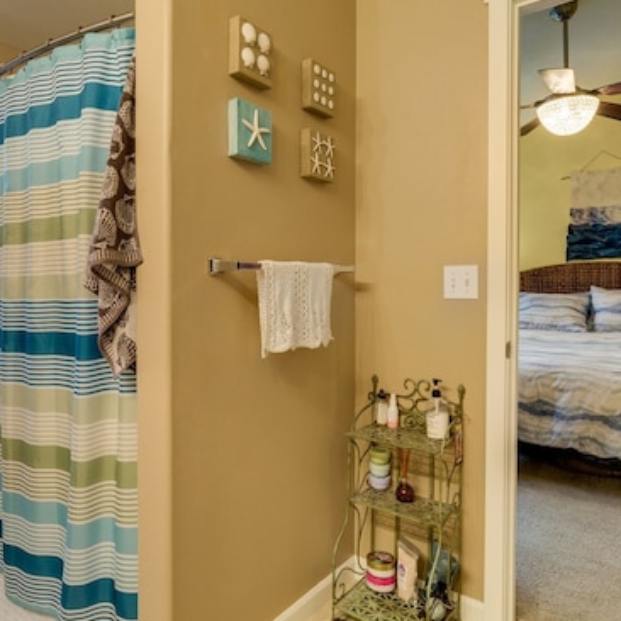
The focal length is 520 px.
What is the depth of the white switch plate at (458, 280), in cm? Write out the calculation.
Opposite edges: (442, 282), (478, 282)
Actual size ≈ 12.4 cm
Size in the image = 478 - 442 = 36 px
Depth = focal length · actual size / size in the image = 520 · 12.4 / 36 = 179.1 cm
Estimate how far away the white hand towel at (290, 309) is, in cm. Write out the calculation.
Opposite edges: (295, 261), (295, 350)
Actual size ≈ 27.1 cm
Size in the image = 350 - 261 = 89 px
Depth = focal length · actual size / size in the image = 520 · 27.1 / 89 = 158.3 cm
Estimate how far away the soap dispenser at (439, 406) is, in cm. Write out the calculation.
Opposite edges: (437, 379), (437, 440)
Actual size ≈ 19.9 cm
Size in the image = 440 - 379 = 61 px
Depth = focal length · actual size / size in the image = 520 · 19.9 / 61 = 169.6 cm
